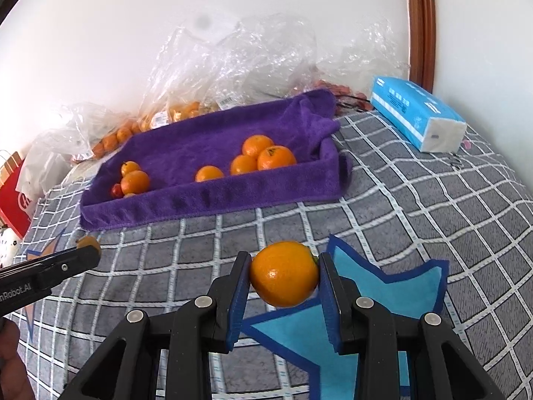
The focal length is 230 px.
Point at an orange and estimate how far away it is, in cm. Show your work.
Location: (283, 274)
Opposite edges: (257, 292), (313, 255)
Apparent span = √((313 - 257)² + (292 - 255)²) = 67 px
Physical span ≈ 3.1 cm
Depth = focal length × physical span / apparent span = 230 × 3.1 / 67 = 10.6 cm
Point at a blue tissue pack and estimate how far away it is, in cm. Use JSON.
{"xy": [416, 118], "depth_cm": 25.2}
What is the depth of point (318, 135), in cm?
25.4
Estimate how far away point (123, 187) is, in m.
0.245
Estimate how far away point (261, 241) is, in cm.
20.0
